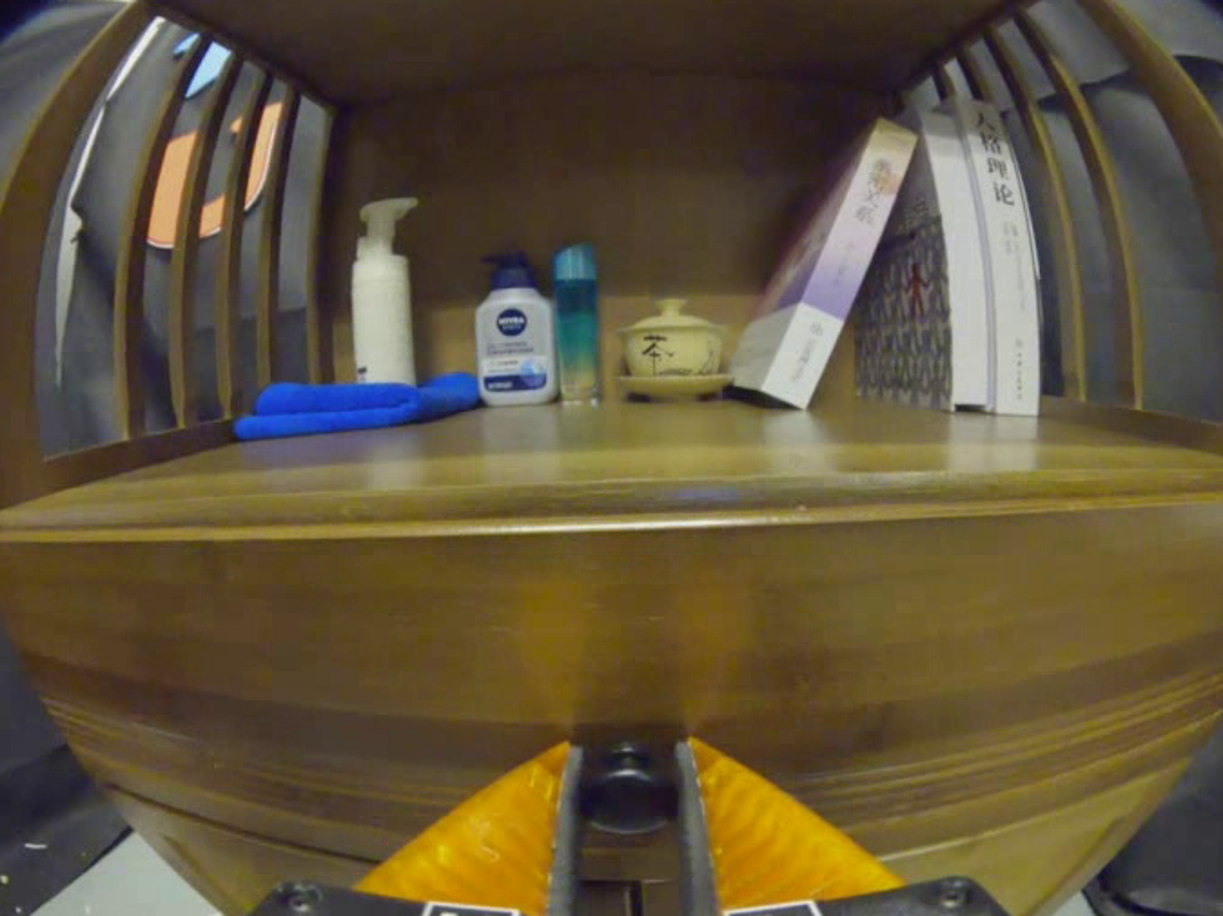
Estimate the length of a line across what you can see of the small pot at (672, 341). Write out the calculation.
Real size ≈ 6.7 cm
Edge pixels: (625, 337), (721, 337)
Size in the image = 721 - 625 = 96 px
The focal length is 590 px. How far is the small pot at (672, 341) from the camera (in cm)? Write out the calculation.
Depth = focal length × real size / size in the image = 590 × 6.7 / 96 = 41.2 cm
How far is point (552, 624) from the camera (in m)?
0.130
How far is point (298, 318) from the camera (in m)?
0.405
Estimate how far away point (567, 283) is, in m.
0.409
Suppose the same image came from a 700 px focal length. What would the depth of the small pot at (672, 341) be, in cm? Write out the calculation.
Depth = focal length × real size / size in the image = 700 × 6.7 / 96 = 48.9 cm
